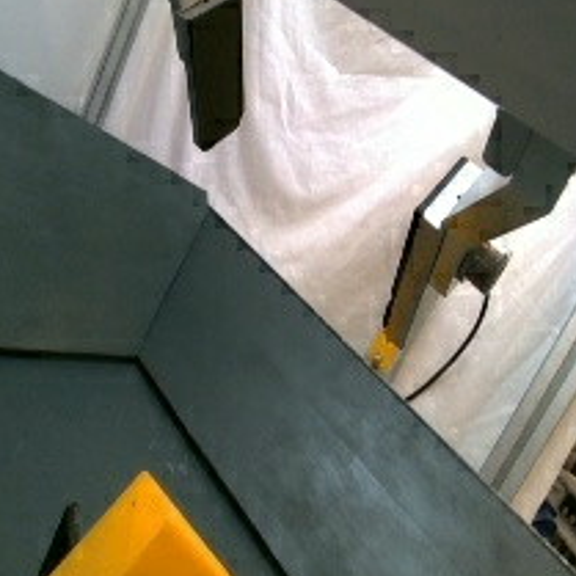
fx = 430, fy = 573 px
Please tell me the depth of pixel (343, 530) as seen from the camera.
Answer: 42.1 cm
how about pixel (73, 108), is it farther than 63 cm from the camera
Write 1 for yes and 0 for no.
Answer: 1
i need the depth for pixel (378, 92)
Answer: 69.4 cm
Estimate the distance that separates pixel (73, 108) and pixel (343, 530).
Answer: 93.8 cm
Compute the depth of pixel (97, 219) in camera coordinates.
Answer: 48.9 cm
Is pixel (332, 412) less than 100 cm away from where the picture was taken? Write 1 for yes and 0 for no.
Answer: 1
